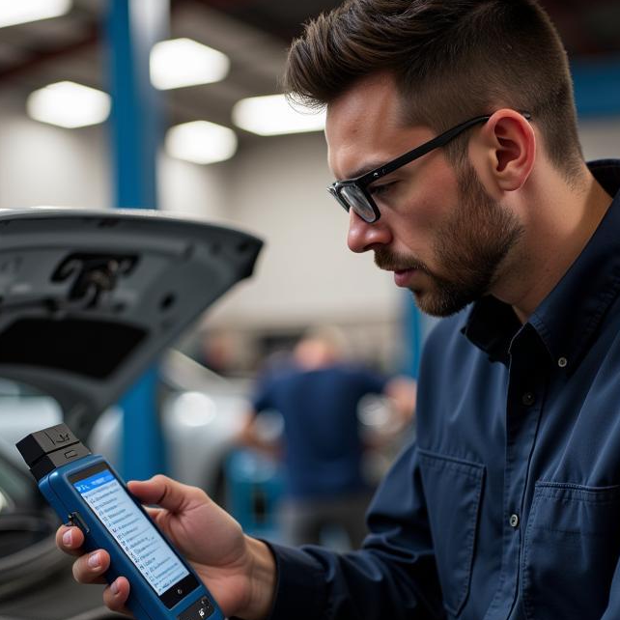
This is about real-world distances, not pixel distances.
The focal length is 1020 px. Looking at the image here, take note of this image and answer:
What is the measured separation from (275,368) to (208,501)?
13.5ft

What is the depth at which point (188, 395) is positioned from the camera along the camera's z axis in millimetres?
6410

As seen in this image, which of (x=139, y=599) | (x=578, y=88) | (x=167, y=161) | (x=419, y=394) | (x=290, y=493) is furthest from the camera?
(x=167, y=161)

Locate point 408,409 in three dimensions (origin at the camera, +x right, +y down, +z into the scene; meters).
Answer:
(0.47, 0.48, 4.83)

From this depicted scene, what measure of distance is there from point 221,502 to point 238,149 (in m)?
8.14

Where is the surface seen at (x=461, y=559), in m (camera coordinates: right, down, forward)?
(0.21, 0.34, 1.38)

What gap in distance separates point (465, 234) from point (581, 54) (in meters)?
10.1

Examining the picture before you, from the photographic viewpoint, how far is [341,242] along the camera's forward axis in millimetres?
13136

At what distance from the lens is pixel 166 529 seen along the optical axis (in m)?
1.43

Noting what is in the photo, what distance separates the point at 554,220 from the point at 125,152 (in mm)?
2886

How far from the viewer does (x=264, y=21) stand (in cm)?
912

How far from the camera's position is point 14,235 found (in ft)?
4.44

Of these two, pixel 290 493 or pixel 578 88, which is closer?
pixel 290 493

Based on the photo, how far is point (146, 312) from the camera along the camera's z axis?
1.78 metres

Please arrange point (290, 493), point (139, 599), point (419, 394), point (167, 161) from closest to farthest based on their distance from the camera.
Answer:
point (139, 599), point (419, 394), point (290, 493), point (167, 161)

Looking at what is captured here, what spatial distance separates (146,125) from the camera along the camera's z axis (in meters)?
3.99

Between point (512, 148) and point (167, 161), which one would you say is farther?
point (167, 161)

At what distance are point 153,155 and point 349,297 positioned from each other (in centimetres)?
918

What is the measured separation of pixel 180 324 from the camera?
6.06 ft

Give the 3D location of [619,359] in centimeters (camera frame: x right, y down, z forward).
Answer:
(36, 6, 119)

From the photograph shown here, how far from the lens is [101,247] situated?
1540mm

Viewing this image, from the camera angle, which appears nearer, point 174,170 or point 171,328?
point 171,328

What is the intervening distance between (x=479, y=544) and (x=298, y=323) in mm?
11977
